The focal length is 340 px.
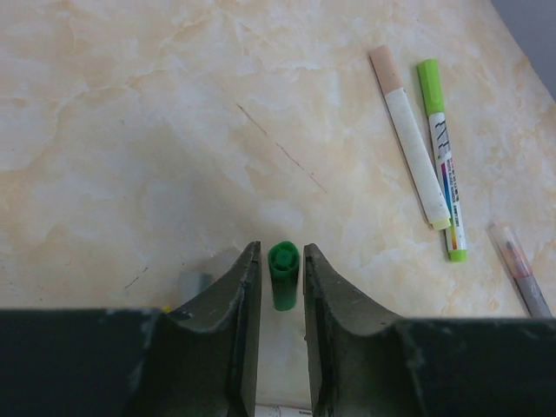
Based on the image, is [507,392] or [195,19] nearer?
[507,392]

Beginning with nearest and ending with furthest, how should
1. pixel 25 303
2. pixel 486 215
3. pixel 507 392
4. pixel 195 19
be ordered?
pixel 507 392 < pixel 25 303 < pixel 195 19 < pixel 486 215

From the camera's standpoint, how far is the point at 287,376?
159 millimetres

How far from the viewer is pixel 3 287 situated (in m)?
0.12

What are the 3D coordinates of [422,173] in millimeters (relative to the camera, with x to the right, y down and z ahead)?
(88, -22, 212)

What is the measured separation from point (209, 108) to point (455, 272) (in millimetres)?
181

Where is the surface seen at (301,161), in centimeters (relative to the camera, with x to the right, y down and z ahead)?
(1.0, -2.6, 18.6)

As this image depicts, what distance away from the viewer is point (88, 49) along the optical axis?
0.15m

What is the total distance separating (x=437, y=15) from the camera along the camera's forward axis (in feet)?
0.87

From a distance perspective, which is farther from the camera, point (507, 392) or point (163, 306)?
point (163, 306)

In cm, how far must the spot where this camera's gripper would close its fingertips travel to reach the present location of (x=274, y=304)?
3.1

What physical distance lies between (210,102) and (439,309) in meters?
0.18

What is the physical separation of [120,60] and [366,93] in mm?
142

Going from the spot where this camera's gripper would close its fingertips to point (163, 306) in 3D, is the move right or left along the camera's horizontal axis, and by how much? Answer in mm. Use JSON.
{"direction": "left", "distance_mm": 51}

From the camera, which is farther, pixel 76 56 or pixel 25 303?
pixel 76 56

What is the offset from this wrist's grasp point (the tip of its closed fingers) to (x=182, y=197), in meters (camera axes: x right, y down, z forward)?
(-0.047, -0.024, 0.006)

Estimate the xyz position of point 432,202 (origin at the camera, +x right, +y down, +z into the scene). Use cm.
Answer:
(9.3, -0.4, 21.1)

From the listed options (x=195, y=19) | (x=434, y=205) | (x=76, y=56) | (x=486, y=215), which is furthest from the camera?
(x=486, y=215)

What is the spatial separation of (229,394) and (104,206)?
0.344 feet

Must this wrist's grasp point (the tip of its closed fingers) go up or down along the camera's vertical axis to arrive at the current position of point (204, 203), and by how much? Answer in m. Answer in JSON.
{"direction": "up", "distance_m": 0.022}

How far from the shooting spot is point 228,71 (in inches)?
7.02

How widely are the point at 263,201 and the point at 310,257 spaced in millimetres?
57

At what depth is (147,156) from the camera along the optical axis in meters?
0.15

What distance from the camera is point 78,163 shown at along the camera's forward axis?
0.14m

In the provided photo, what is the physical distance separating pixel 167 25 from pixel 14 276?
0.433 feet

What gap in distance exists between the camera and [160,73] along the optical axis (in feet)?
0.53

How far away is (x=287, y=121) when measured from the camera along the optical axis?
7.37 inches
